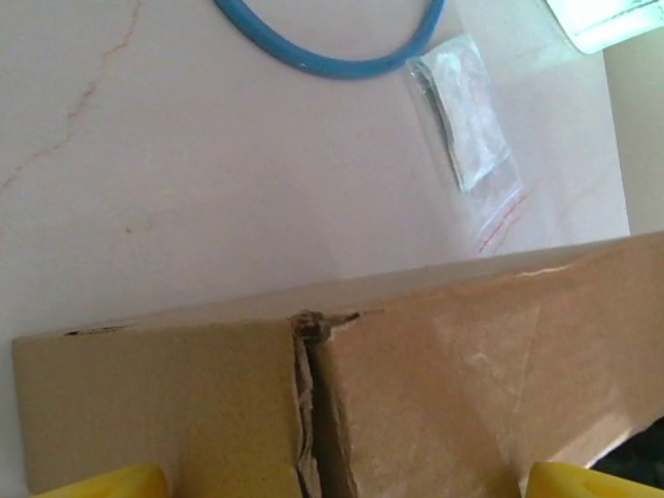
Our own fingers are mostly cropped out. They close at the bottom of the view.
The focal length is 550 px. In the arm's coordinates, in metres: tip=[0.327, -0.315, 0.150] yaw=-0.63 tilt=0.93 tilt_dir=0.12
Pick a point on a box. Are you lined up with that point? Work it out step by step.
Box: at (345, 432)
Going straight down, the gripper lands at: (347, 492)
Error right in the image ≈ -0.017 m
Error up in the image ≈ 0.013 m
Image right, in the arm's axes = (cos(yaw), sin(yaw)) = (cos(-0.63), sin(-0.63)) = (0.808, -0.589)
Image up, in the arm's axes = (-sin(yaw), cos(yaw)) = (0.589, 0.808)
Move = error right · image right + error up · image up = -0.017 · (0.808, -0.589) + 0.013 · (0.589, 0.808) = (-0.006, 0.021) m
New position = tip + move = (0.327, -0.315) + (-0.006, 0.021) = (0.321, -0.294) m
Length of the move = √((-0.006)² + 0.021²) = 0.022 m
Lined up (within 0.02 m)? 0.022 ≥ 0.02, so no
